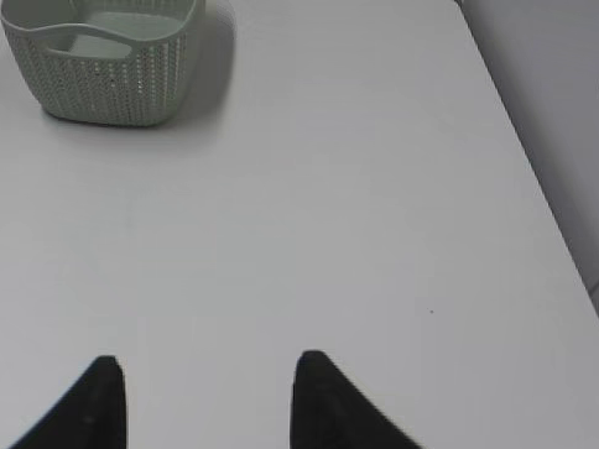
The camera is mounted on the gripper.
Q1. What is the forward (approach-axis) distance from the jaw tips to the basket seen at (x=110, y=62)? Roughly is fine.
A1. ~0.38 m.

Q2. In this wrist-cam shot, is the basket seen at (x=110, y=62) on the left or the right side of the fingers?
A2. Left.

